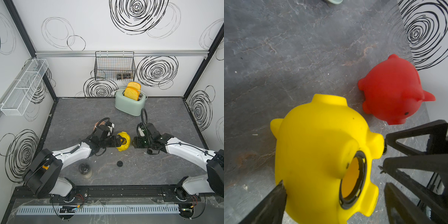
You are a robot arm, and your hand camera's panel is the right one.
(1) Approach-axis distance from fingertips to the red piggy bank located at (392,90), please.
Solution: 148 mm
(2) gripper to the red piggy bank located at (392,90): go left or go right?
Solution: Right
